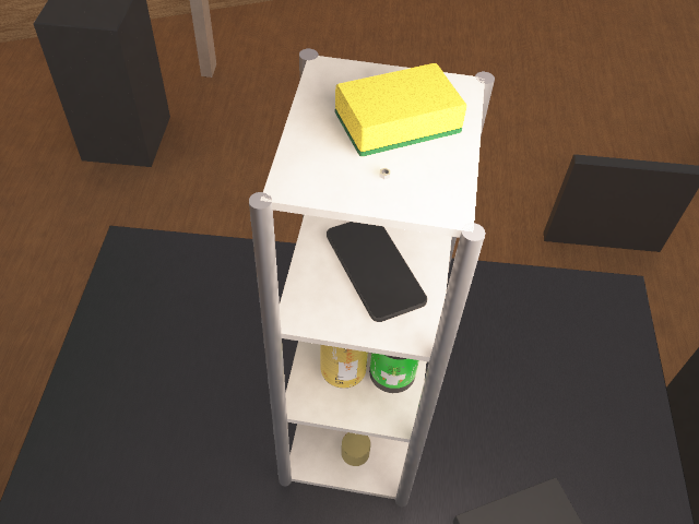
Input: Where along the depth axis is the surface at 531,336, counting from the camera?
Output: 136 centimeters
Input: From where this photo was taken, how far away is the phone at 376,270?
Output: 86 centimeters
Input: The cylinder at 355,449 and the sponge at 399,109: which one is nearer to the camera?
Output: the sponge
